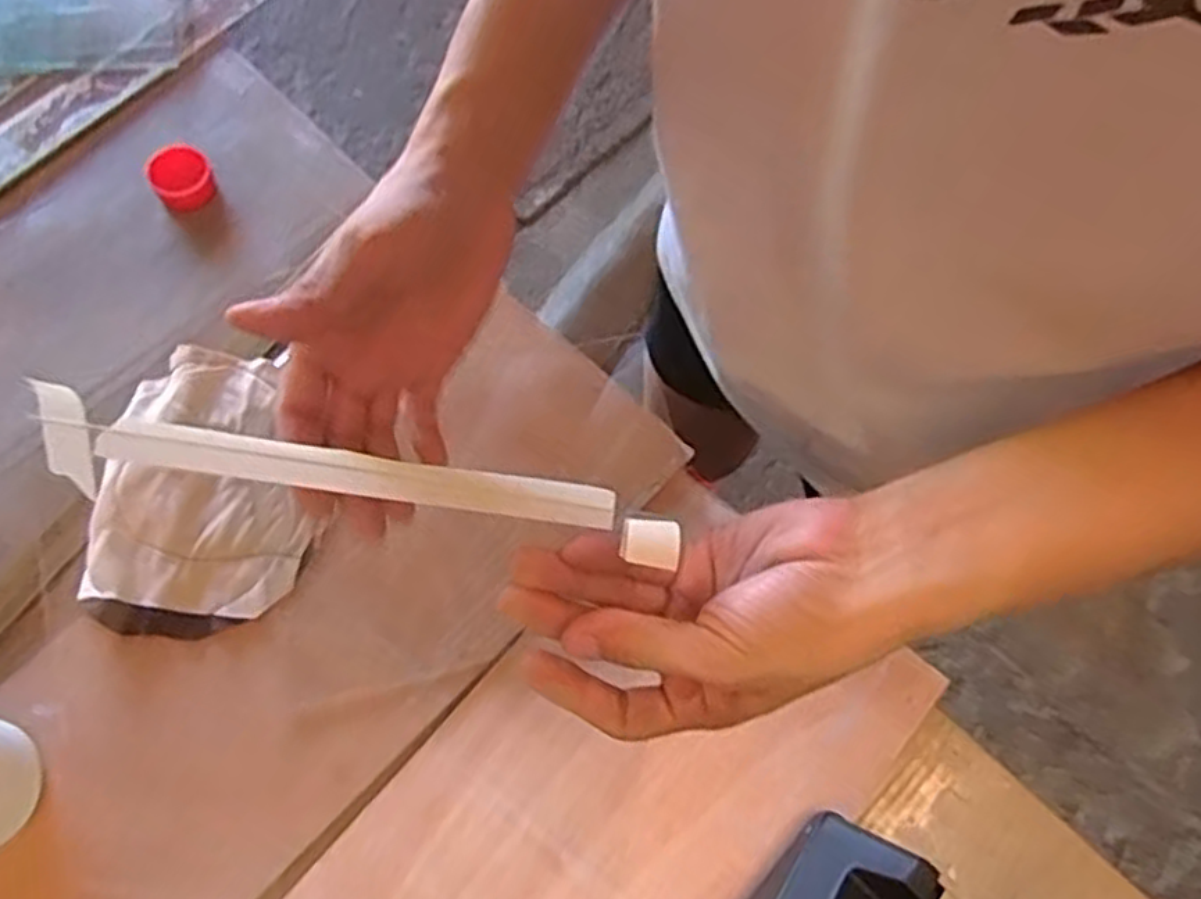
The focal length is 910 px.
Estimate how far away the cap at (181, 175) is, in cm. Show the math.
Opposite edges: (163, 147), (202, 209)
Real size ≈ 4.9 cm
Size in the image = √((202 - 163)² + (209 - 147)²) = 73 px
Distance = focal length · real size / size in the image = 910 · 4.9 / 73 = 61.1 cm
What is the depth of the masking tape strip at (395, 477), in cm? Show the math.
Opposite edges: (41, 431), (679, 551)
Real size ≈ 24.0 cm
Size in the image = √((679 - 41)² + (551 - 431)²) = 649 px
Distance = focal length · real size / size in the image = 910 · 24.0 / 649 = 33.7 cm
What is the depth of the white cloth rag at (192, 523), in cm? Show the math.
Opposite edges: (196, 345), (196, 639)
Real size ≈ 17.3 cm
Size in the image = 639 - 345 = 294 px
Distance = focal length · real size / size in the image = 910 · 17.3 / 294 = 53.5 cm
